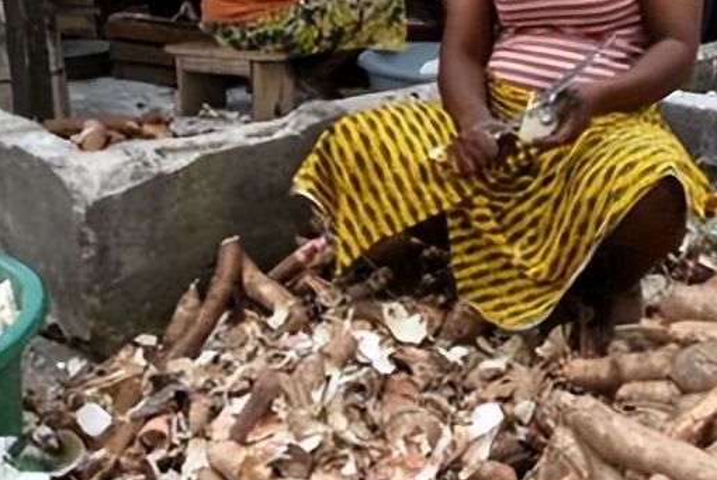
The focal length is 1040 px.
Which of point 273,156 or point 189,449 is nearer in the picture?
point 189,449

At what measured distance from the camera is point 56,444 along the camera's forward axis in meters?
2.41

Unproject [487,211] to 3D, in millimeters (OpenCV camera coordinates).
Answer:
(326, -73, 2602)

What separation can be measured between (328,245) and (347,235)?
0.27 m

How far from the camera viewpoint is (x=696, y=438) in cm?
185

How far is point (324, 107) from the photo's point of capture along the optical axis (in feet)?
10.7

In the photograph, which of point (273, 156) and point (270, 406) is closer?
point (270, 406)

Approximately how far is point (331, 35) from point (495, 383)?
2239 millimetres

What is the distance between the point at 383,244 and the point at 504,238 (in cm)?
49

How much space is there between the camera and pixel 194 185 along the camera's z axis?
113 inches

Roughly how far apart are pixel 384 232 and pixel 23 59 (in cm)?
145

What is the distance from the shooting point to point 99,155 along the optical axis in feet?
8.98

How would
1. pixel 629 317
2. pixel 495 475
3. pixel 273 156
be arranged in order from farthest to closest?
pixel 273 156 > pixel 629 317 > pixel 495 475

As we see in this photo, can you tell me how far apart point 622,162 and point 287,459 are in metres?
0.98

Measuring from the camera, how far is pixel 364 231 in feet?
8.93

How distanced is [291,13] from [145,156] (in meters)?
1.64

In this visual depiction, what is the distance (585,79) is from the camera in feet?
8.16

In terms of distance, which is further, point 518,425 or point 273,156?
point 273,156

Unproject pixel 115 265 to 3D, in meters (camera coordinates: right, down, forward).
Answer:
(-0.63, 0.06, 2.75)

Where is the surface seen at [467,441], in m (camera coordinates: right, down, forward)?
(0.24, 0.44, 2.29)

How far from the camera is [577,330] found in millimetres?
2586

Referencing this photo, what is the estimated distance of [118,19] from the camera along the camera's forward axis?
5328 millimetres

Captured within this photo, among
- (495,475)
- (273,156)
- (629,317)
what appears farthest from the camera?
(273,156)
